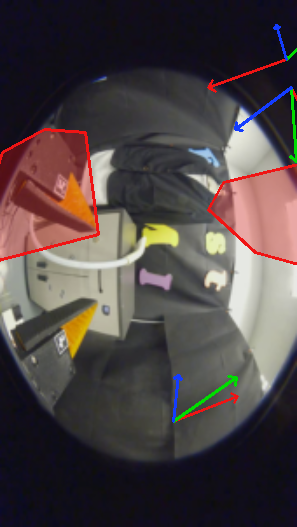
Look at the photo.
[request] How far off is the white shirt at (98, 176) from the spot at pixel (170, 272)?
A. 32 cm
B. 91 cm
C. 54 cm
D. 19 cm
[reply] B
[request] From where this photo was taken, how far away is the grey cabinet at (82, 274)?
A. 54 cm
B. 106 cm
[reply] A
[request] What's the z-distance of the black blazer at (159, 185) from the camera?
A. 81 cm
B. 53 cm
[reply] B
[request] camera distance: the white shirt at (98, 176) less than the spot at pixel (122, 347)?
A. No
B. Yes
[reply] B
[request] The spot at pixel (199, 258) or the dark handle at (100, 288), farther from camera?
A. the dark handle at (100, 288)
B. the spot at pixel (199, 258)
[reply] B
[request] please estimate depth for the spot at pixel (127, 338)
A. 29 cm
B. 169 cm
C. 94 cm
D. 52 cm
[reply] C
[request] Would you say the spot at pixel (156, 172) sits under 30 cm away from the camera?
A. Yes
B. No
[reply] B
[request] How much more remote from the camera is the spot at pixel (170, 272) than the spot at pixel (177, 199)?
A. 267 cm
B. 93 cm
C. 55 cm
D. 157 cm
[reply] C
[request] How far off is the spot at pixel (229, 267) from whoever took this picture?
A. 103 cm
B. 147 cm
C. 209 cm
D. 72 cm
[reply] A
